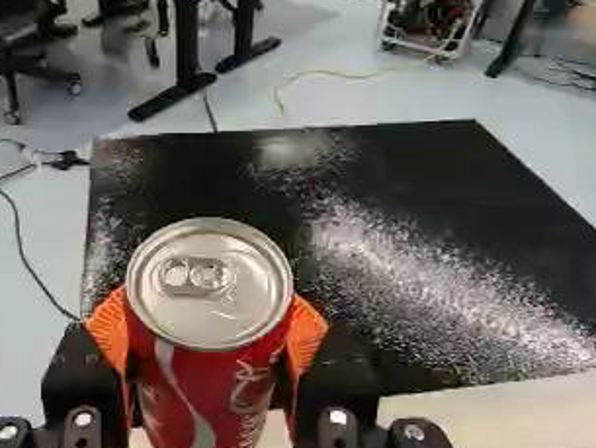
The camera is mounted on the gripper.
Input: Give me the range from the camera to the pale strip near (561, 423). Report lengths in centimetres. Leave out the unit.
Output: 33.0
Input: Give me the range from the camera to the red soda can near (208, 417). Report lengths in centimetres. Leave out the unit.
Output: 15.9
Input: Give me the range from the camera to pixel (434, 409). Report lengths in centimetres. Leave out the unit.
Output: 31.9
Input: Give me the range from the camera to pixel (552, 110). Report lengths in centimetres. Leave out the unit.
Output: 266.6
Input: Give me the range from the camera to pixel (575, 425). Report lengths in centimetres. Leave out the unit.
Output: 33.0
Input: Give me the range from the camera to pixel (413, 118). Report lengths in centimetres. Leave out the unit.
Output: 241.4
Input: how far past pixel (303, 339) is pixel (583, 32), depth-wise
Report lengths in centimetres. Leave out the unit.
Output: 292.3
